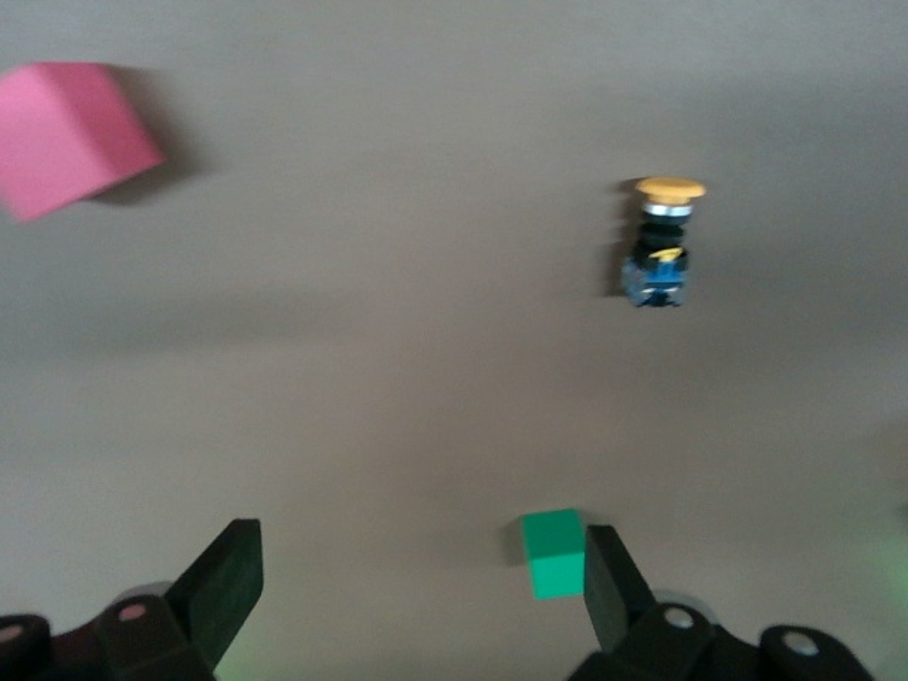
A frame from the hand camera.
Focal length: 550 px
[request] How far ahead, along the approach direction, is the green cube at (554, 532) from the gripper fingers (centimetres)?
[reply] 29.1 cm.
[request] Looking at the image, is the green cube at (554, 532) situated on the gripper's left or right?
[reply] Right.
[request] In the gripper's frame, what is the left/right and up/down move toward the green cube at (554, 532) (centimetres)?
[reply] Right: 9.1 cm and down: 12.1 cm.
